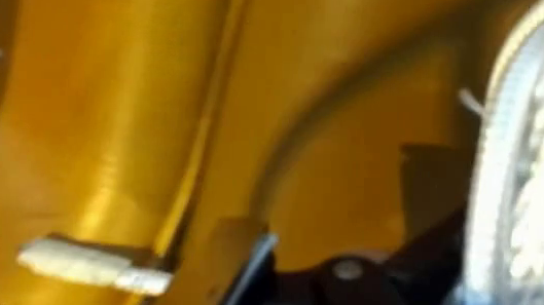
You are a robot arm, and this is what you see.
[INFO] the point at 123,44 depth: 23cm
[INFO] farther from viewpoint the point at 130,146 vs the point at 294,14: The point at 130,146
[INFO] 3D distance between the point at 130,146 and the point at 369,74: 8cm
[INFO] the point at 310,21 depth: 20cm
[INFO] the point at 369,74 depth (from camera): 20cm
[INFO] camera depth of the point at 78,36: 23cm
